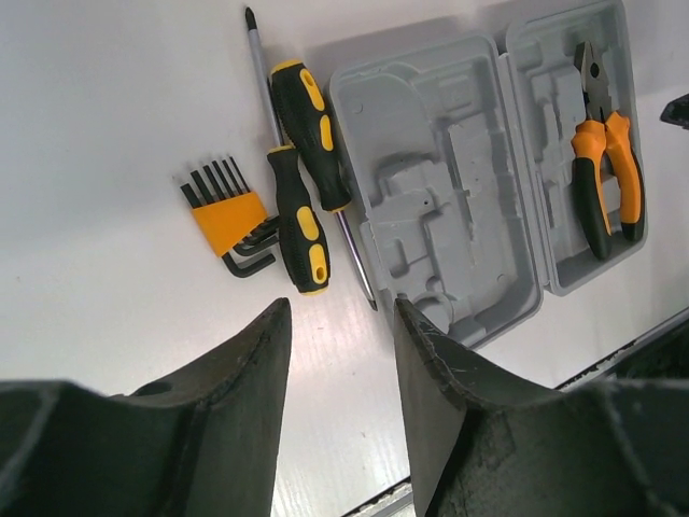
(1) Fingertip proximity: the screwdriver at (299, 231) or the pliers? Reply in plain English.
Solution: It's the screwdriver that's closer.
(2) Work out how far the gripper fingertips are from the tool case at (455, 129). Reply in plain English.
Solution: My estimate: 172 mm.
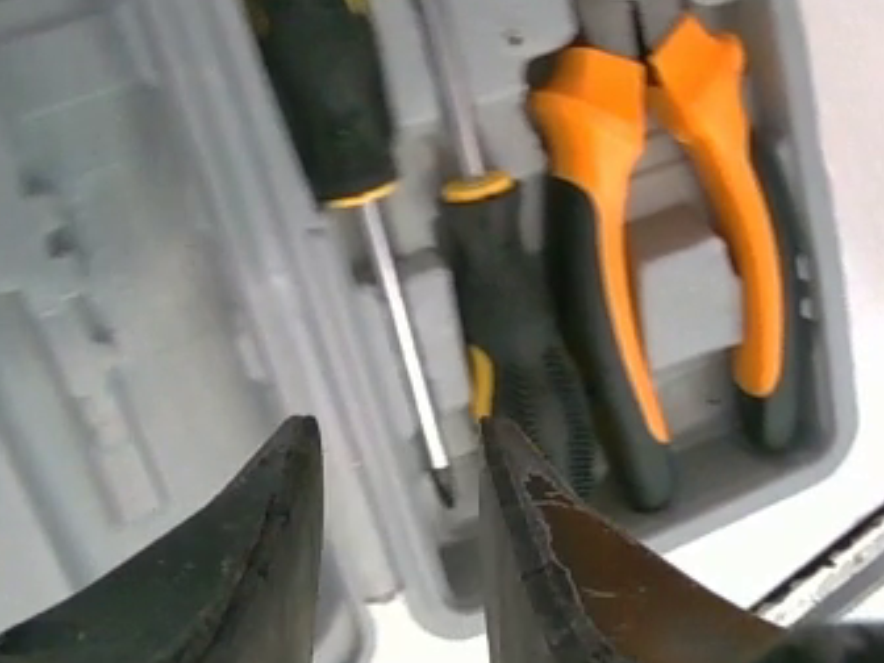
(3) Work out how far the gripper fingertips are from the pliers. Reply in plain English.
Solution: My estimate: 111 mm.
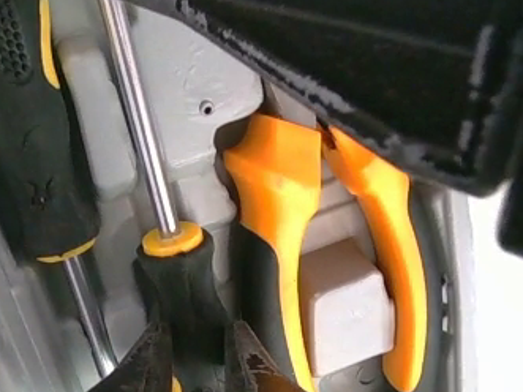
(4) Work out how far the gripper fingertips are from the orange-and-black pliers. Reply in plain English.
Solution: My estimate: 45 mm.
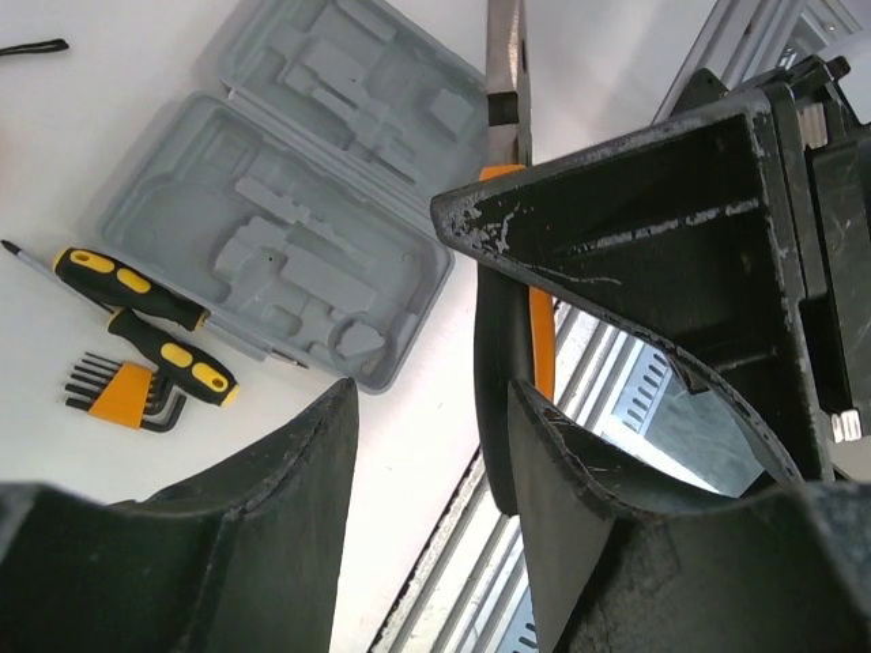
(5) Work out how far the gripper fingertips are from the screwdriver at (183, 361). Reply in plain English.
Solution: My estimate: 222 mm.
